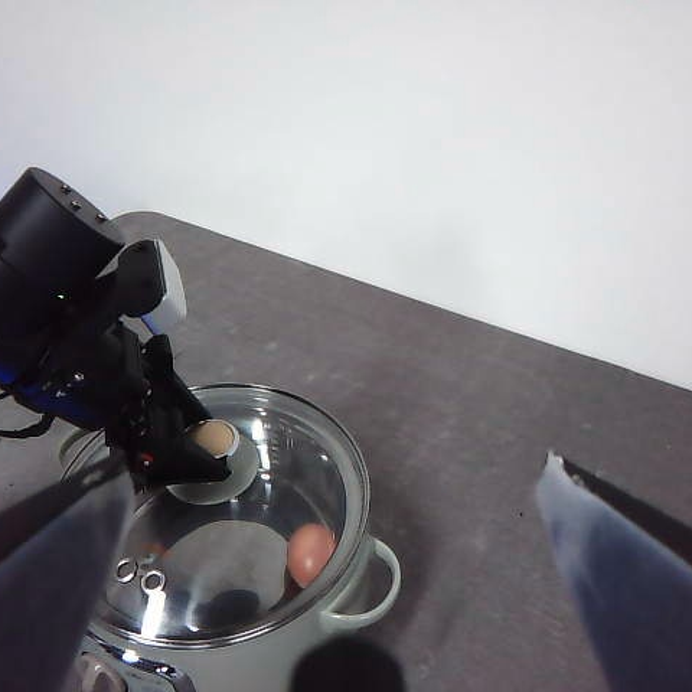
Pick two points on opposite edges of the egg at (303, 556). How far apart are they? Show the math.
Actual size: about 4.6 cm
Edges: (288, 572), (329, 531)
Size in pixels = sqrt((329 - 288)^2 + (572 - 531)^2) = 58 px
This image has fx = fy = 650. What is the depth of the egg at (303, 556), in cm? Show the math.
Distance = focal length * actual size / size in pixels = 650 * 4.6 / 58 = 51.6 cm
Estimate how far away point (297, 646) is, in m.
0.440
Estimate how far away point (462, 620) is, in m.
0.565
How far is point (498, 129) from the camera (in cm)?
74.1
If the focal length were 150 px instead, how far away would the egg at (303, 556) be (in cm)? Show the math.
Distance = focal length * actual size / size in pixels = 150 * 4.6 / 58 = 11.9 cm
